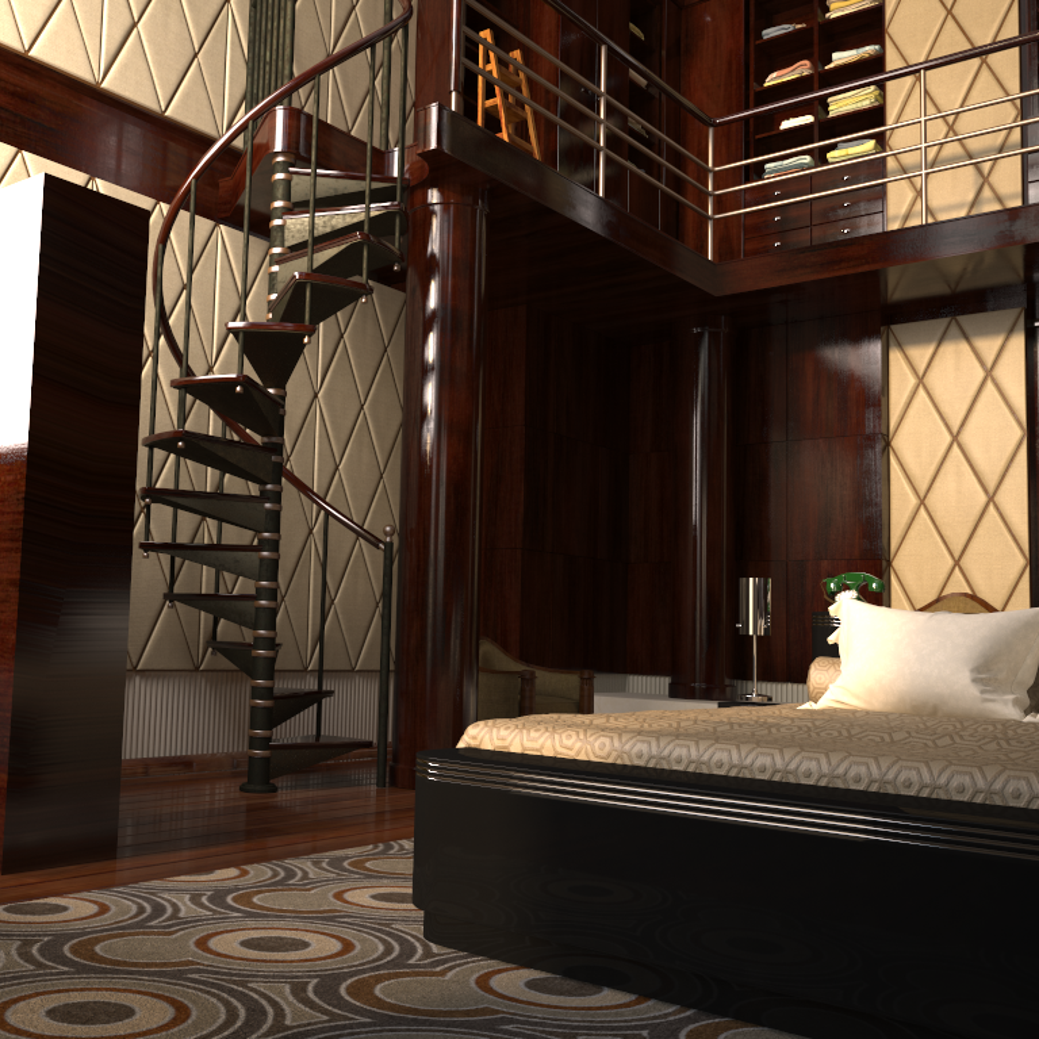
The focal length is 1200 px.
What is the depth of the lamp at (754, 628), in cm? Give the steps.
Opposite edges: (755, 577), (754, 702)
Actual size: about 39.7 cm
Size in pixels = sqrt((755 - 754)^2 + (702 - 577)^2) = 125 px
Distance = focal length * actual size / size in pixels = 1200 * 39.7 / 125 = 381.1 cm
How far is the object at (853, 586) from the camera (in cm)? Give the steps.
Opposite edges: (823, 588), (883, 582)
Actual size: about 19.5 cm
Size in pixels = sqrt((883 - 823)^2 + (588 - 582)^2) = 60 px
Distance = focal length * actual size / size in pixels = 1200 * 19.5 / 60 = 390.0 cm
